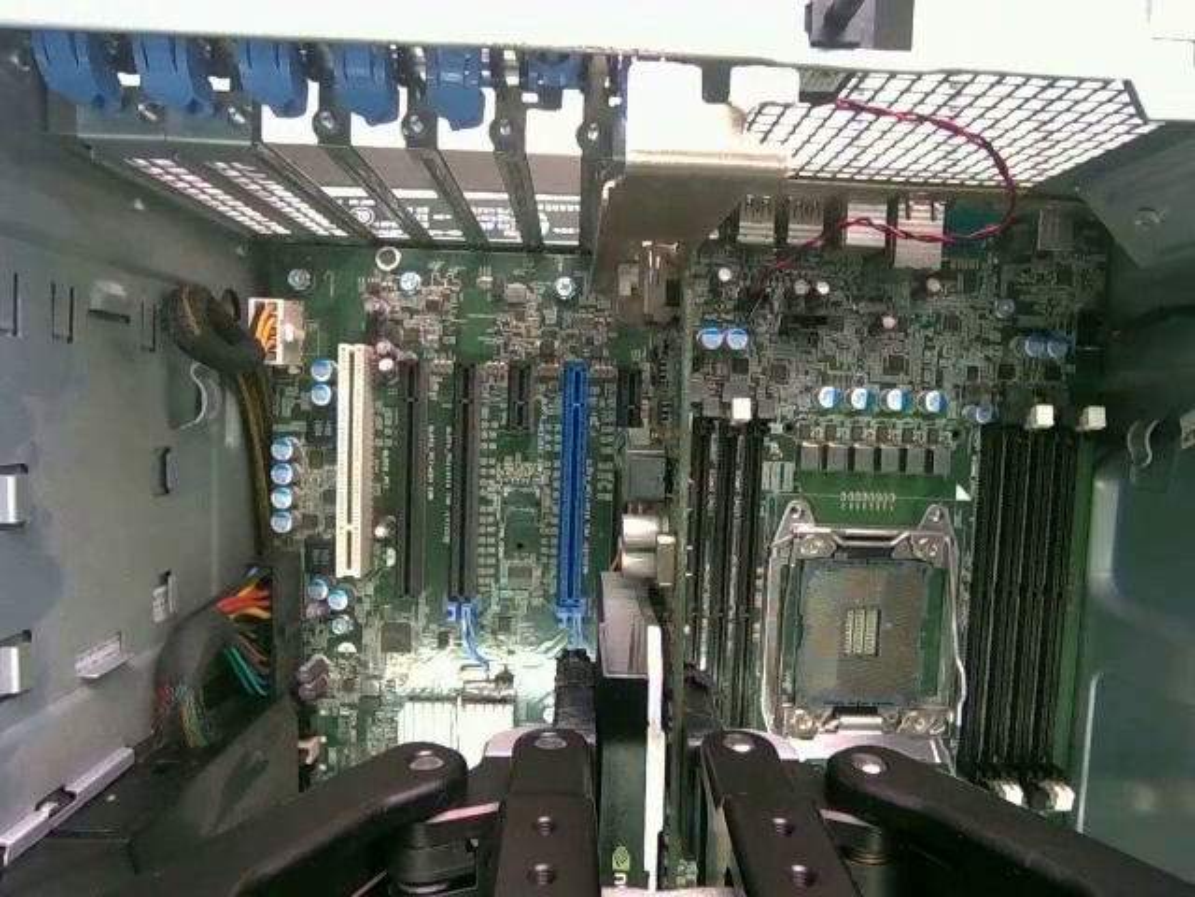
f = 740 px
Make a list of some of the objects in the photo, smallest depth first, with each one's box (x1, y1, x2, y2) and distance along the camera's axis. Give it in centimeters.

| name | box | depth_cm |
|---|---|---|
| black cable bundle | [162, 286, 273, 555] | 21.6 |
| black cable bundle | [155, 604, 235, 749] | 22.2 |
| green motherboard | [269, 222, 1105, 776] | 28.5 |

